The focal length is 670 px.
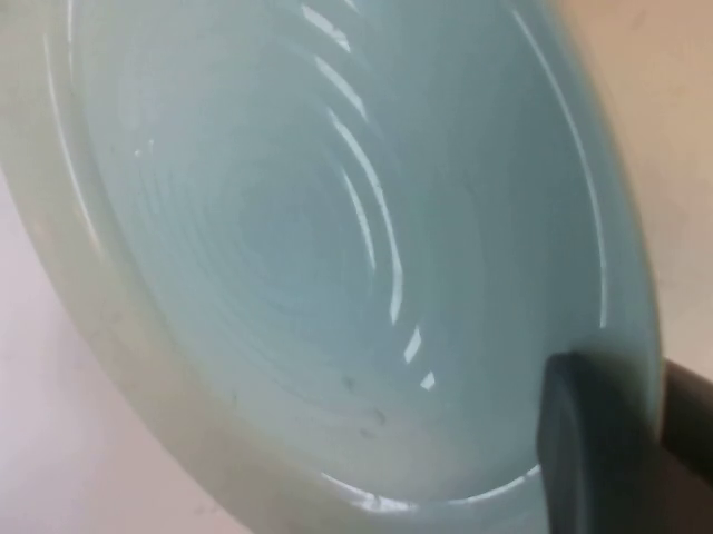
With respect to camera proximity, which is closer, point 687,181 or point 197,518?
point 687,181

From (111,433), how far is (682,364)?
0.831 feet

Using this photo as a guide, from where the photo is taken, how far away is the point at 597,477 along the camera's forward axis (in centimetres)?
7.7

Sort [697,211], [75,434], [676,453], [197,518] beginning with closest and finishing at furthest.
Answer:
1. [676,453]
2. [697,211]
3. [197,518]
4. [75,434]

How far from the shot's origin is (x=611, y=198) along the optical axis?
0.576 feet

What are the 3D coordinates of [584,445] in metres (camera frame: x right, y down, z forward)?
(0.030, 0.022, 0.087)

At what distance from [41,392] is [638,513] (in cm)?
34.3

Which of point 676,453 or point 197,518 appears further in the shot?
point 197,518

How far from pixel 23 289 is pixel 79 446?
0.279 feet

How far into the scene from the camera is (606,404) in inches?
3.68

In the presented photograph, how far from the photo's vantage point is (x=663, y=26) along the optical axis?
168mm

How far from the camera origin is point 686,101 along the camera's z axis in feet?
0.549

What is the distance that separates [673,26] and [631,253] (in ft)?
0.187

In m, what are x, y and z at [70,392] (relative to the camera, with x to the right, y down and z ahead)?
(-0.138, 0.059, 0.338)

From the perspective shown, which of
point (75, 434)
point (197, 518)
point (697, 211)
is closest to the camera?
point (697, 211)

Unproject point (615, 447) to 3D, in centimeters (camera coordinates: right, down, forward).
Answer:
(3.2, 2.1, 8.2)

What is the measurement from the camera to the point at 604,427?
8.7cm

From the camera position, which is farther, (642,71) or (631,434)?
(642,71)

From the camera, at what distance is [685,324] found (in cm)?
17.4

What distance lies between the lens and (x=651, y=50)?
0.558 feet

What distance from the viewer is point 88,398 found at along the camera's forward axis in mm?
330

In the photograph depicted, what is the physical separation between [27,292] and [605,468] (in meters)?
0.330
